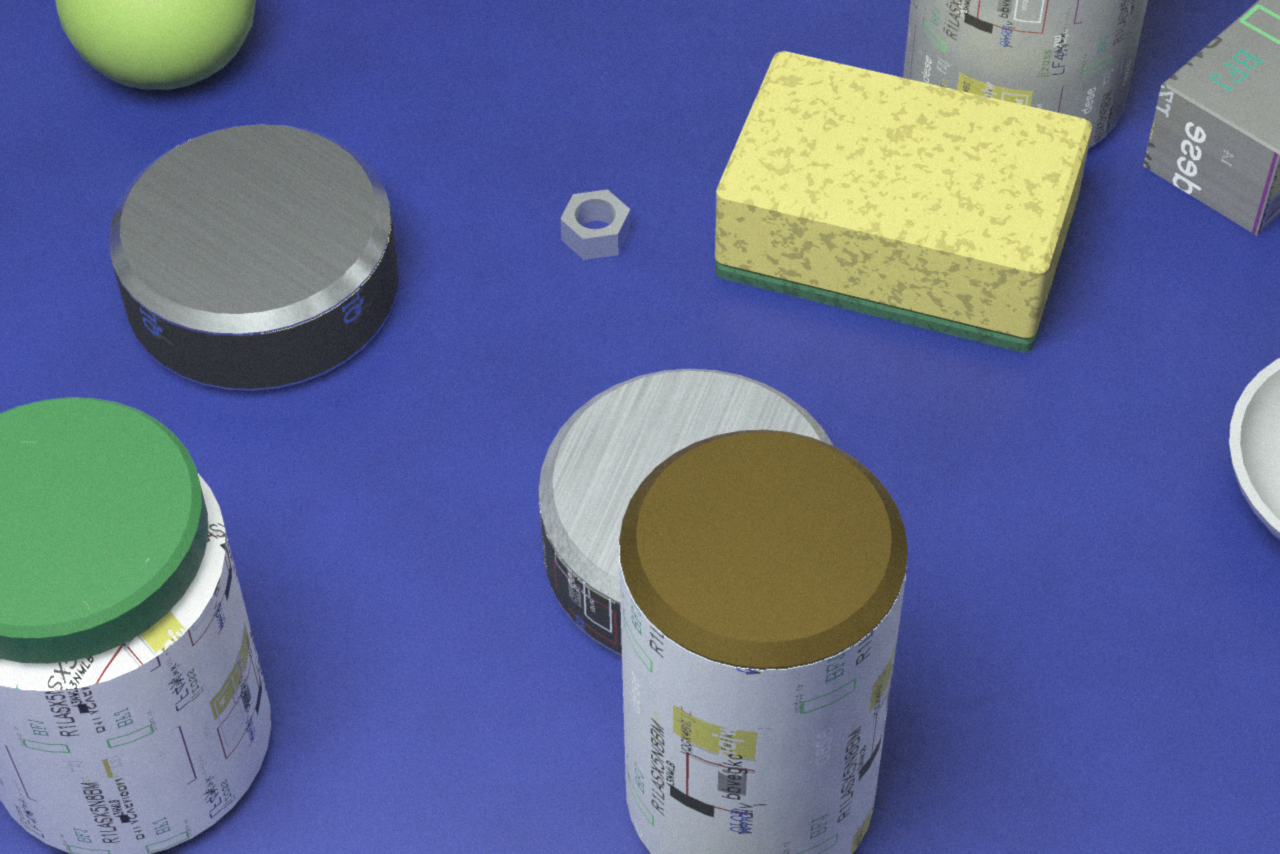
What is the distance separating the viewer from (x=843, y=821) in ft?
1.98

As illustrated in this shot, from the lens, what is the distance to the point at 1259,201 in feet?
2.47

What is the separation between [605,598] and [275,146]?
0.634ft

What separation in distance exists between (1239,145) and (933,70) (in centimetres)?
9.8

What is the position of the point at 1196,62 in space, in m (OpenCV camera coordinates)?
(0.175, -0.115, 0.757)

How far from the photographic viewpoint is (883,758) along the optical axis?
651mm

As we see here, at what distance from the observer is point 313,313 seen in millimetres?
707

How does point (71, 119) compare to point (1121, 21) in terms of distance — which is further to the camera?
point (71, 119)

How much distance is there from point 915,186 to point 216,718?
0.27 m

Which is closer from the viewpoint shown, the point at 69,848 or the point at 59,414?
the point at 59,414

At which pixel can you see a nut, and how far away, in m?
(595, 211), 0.767 m

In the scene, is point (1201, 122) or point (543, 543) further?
point (1201, 122)

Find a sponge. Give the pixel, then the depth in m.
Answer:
(900, 200), 0.721 m

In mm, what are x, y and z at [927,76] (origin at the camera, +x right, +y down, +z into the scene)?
(92, -112, 773)

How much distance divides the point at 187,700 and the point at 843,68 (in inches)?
11.83

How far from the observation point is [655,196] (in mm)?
777

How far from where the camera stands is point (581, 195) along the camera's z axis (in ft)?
2.50

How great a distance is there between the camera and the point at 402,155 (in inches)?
31.06

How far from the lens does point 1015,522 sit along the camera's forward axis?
0.70 meters
